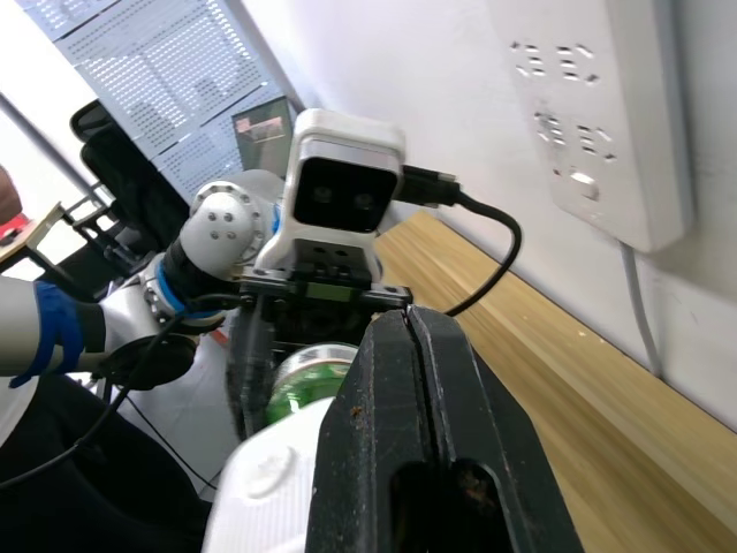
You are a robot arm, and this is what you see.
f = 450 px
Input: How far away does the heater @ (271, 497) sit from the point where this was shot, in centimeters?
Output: 8.2
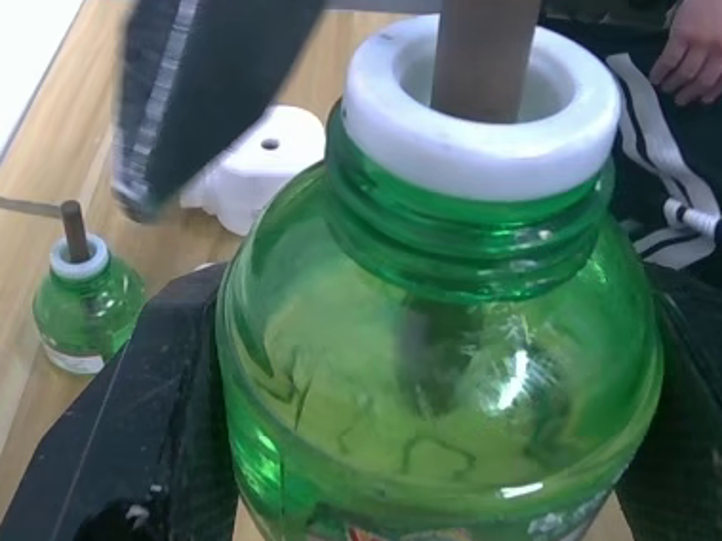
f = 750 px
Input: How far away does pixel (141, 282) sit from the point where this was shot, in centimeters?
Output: 30.6
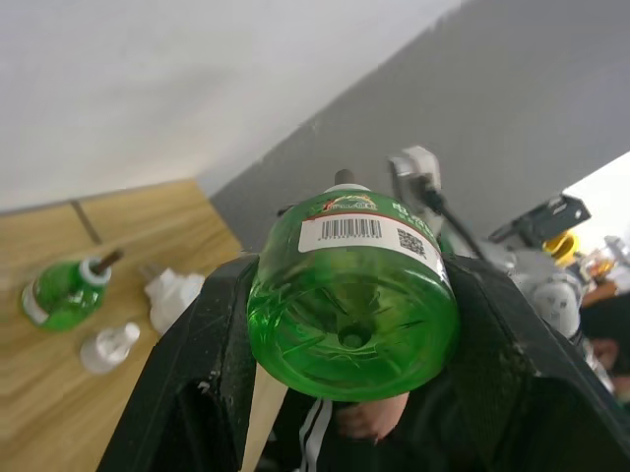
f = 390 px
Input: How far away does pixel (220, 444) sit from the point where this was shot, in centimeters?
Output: 6.3
